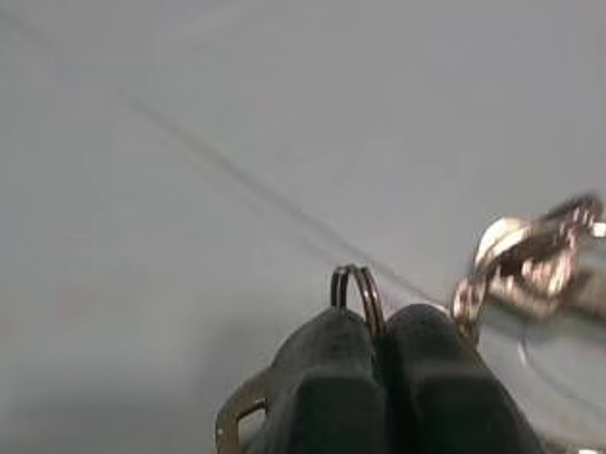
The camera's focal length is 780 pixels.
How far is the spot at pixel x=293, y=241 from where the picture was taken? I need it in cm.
13.5
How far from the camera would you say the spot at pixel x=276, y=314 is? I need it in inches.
4.8
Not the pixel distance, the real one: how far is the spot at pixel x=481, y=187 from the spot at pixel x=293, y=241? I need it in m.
0.036
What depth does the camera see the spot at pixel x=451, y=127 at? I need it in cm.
15.7
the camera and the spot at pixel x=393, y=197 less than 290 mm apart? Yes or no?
yes
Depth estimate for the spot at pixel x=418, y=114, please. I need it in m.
0.161
